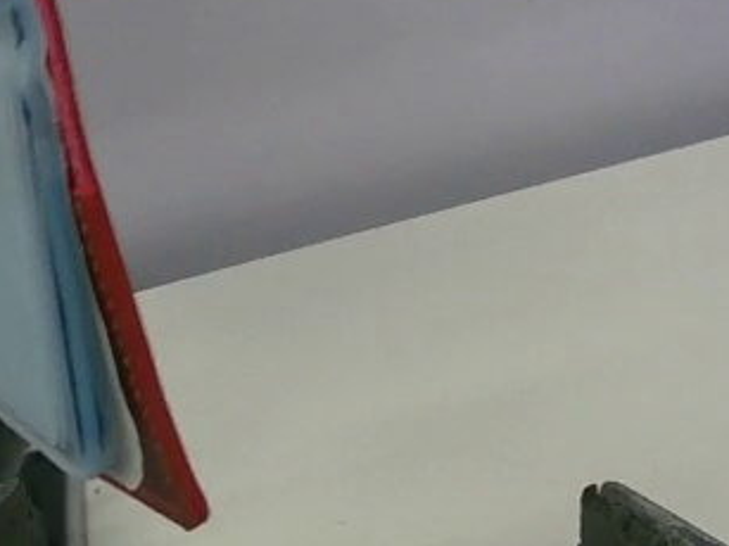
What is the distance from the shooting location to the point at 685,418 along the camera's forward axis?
2.013 feet

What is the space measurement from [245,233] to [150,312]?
0.116 meters

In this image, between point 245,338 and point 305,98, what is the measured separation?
0.645 feet

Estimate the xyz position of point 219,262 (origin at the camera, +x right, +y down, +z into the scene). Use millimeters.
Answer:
(-123, -8, 873)

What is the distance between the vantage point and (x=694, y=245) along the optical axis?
756 millimetres

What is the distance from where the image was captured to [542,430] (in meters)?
0.623

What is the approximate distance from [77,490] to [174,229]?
27.6 cm

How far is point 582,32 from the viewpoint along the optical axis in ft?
2.739

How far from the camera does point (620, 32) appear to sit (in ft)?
2.764

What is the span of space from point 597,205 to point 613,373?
0.200 metres

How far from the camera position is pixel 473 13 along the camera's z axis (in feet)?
2.648

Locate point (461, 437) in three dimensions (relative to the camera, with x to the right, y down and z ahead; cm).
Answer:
(5.9, 10.2, 62.8)

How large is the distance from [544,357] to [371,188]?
0.827ft

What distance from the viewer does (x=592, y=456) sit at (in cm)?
60.0

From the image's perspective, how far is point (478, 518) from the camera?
0.573 meters

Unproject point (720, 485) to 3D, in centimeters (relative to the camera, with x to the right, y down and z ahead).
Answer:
(19.7, 11.8, 56.8)

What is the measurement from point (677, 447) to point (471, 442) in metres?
0.120

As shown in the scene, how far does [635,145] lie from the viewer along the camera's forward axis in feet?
2.951
